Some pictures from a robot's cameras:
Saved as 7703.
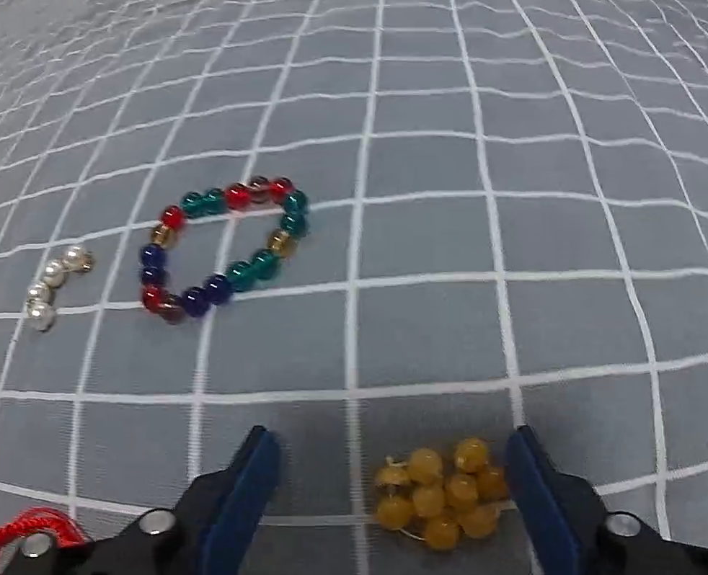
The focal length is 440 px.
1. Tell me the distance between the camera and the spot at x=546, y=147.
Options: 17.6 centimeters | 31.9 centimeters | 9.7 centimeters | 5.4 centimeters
17.6 centimeters
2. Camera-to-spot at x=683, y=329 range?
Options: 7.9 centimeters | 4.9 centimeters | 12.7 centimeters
12.7 centimeters
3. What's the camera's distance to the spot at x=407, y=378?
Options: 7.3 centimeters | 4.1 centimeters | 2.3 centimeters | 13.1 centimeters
13.1 centimeters
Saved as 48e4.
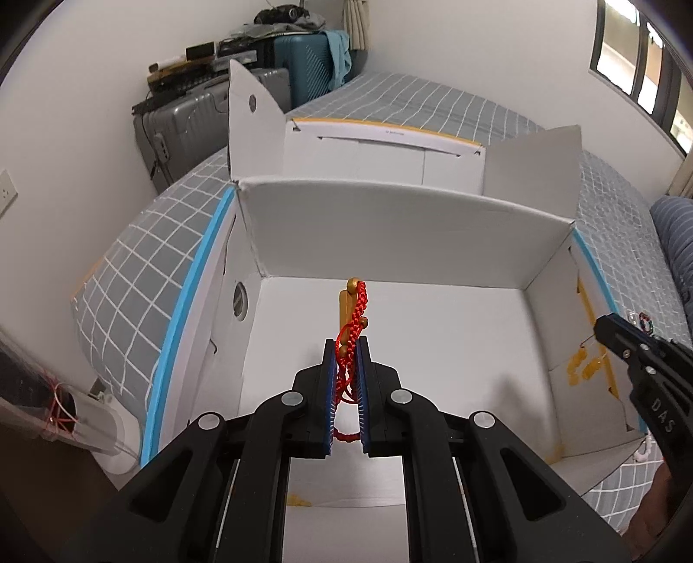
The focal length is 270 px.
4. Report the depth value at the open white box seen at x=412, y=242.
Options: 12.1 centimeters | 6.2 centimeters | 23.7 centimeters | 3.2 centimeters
23.7 centimeters
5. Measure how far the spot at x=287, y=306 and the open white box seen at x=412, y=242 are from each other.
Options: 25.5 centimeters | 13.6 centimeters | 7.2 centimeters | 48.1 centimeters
13.6 centimeters
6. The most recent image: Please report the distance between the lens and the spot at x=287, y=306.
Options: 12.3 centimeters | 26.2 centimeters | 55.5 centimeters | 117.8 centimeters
26.2 centimeters
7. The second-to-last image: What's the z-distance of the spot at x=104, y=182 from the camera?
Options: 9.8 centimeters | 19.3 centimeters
19.3 centimeters
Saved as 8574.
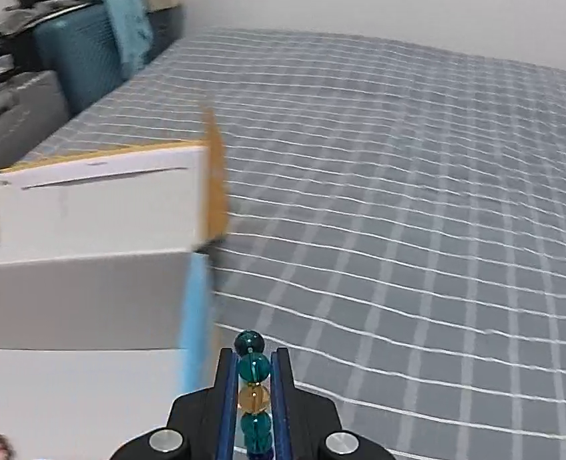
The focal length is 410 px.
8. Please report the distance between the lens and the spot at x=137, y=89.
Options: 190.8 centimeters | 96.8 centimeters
96.8 centimeters
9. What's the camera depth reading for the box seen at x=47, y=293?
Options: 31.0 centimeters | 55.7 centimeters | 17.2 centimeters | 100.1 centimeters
31.0 centimeters
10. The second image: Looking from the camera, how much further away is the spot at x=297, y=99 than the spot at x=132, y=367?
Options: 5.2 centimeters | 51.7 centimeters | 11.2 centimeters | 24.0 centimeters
51.7 centimeters
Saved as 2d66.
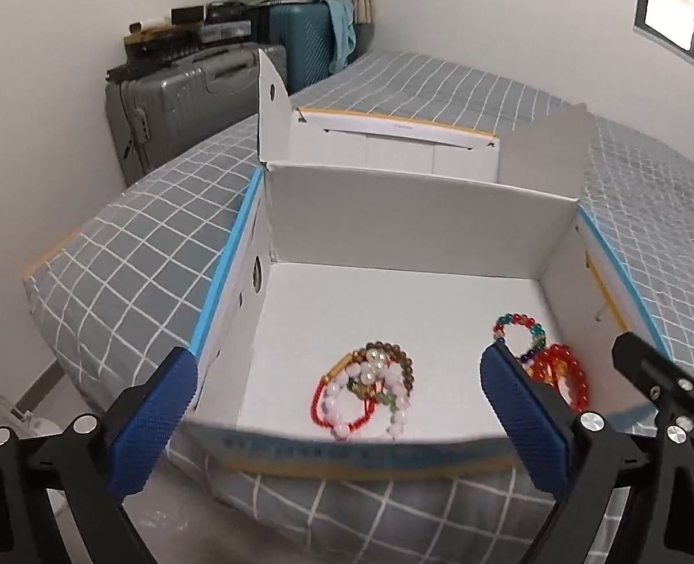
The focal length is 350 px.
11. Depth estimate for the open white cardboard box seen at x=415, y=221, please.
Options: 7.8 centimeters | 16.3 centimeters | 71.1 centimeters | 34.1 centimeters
34.1 centimeters
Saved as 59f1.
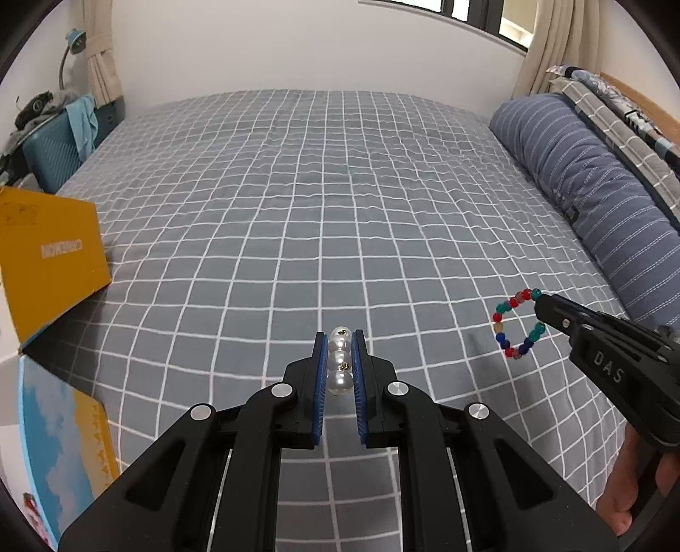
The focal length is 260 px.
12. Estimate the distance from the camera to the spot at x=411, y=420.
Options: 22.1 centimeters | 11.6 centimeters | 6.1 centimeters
6.1 centimeters
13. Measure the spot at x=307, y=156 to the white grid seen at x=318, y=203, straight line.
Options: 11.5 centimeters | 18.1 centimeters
18.1 centimeters
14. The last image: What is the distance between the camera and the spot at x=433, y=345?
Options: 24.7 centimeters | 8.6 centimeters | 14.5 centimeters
24.7 centimeters
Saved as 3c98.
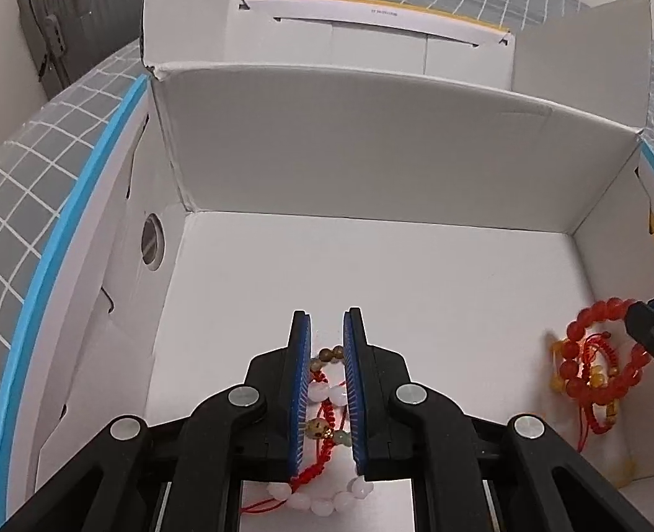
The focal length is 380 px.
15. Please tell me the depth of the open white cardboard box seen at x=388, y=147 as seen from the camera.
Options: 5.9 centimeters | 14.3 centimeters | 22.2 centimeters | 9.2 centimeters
22.2 centimeters
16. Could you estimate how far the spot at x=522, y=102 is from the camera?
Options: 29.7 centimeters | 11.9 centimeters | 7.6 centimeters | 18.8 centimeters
18.8 centimeters
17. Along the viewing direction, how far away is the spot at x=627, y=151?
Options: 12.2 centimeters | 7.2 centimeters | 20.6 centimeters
20.6 centimeters
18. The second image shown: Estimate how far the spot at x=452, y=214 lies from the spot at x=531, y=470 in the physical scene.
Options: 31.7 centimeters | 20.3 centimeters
20.3 centimeters
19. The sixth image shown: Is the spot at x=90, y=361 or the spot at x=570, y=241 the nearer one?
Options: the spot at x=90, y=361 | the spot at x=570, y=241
the spot at x=90, y=361
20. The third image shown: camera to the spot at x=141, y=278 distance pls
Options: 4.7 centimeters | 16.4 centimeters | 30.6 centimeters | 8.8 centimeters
30.6 centimeters
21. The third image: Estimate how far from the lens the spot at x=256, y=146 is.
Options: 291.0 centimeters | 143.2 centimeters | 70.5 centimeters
70.5 centimeters
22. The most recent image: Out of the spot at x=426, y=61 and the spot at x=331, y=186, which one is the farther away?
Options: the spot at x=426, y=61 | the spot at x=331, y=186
the spot at x=426, y=61
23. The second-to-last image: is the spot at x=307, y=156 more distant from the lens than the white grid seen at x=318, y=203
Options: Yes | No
Yes
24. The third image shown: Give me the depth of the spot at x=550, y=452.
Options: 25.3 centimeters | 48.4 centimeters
25.3 centimeters
